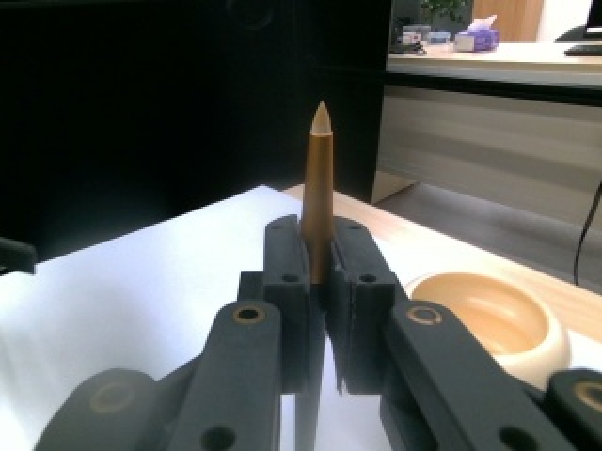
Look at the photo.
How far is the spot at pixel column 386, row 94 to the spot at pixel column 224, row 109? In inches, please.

29.0 in

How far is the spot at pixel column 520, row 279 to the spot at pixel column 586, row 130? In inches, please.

41.0 in

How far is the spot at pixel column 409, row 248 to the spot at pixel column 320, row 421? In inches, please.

11.5 in

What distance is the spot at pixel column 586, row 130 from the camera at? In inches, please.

49.4 in

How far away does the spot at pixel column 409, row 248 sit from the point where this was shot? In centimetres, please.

53.9 cm

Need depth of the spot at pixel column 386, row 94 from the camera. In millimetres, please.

1727 mm

